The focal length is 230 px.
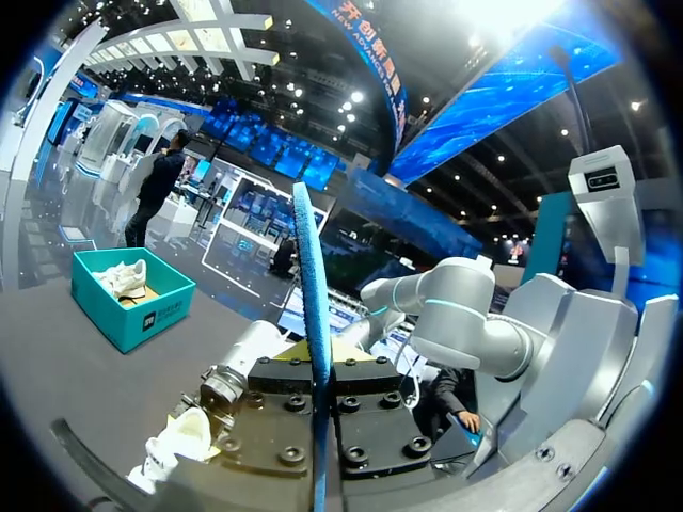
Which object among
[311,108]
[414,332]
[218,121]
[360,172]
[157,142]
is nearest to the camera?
[414,332]

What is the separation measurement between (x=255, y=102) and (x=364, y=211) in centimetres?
617.1

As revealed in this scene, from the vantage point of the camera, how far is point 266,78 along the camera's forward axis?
4491 millimetres

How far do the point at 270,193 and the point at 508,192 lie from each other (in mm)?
6815

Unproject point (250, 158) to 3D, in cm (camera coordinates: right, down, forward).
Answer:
(-254.5, -295.3, 612.2)

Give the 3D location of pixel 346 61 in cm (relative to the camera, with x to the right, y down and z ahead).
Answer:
(24.9, -384.6, 324.8)

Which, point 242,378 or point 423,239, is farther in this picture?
point 423,239

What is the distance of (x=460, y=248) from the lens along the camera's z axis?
102.07 inches

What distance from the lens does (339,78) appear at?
3.805 m

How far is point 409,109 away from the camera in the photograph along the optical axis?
4197 millimetres

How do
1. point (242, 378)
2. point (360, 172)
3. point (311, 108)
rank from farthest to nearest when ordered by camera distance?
point (311, 108), point (360, 172), point (242, 378)

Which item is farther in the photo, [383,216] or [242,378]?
[383,216]

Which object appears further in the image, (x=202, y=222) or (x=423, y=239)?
(x=202, y=222)

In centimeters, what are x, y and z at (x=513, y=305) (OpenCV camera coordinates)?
(45.2, 12.7, 42.4)

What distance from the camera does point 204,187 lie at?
5.689m

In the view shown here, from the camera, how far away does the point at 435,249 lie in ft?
8.387

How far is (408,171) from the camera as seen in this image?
5.519 m

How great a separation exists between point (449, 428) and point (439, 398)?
22.8 centimetres

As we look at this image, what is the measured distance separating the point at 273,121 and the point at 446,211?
640.3 cm

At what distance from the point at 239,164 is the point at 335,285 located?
5.441 meters

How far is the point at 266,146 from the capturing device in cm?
616.8

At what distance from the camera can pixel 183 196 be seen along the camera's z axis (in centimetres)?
470.2

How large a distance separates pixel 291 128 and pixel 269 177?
177.2cm
